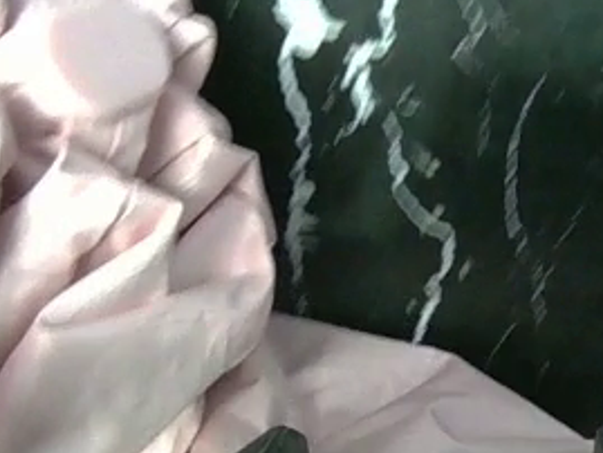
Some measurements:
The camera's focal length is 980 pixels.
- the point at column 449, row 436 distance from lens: 0.15m
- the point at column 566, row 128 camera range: 0.15m
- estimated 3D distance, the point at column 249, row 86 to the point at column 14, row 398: 0.06m
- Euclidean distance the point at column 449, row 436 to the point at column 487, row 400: 0.01m
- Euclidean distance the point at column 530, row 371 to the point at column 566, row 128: 0.05m
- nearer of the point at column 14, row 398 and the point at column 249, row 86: the point at column 14, row 398
